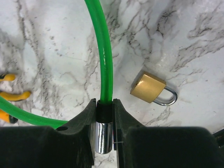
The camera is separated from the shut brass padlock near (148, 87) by 170 millimeters.
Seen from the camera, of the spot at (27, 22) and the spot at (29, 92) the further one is the spot at (29, 92).
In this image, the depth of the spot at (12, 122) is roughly 288 millimeters.
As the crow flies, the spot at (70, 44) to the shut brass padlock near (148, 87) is 113 millimeters.
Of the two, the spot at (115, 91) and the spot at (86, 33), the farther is the spot at (115, 91).
